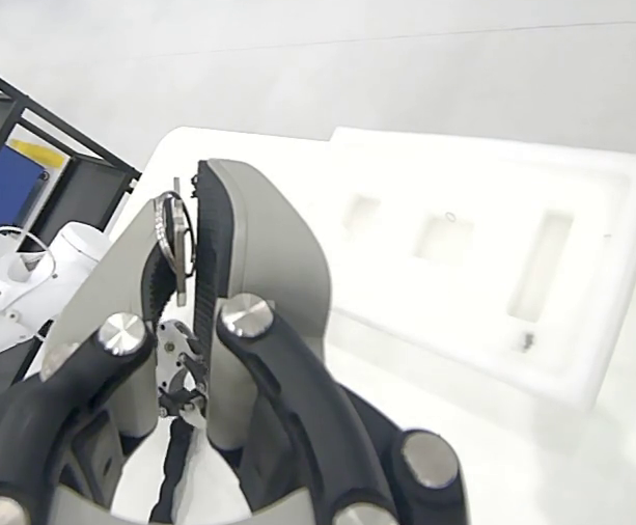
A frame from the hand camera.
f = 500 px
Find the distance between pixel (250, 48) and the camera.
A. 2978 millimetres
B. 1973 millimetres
B.
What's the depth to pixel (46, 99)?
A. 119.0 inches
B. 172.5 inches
A.
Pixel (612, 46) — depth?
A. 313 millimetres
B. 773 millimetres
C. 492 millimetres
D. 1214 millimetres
D.
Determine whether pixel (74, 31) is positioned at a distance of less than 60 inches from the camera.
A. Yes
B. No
B.
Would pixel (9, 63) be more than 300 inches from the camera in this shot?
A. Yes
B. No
B.
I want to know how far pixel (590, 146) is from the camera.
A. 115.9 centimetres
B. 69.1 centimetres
A.
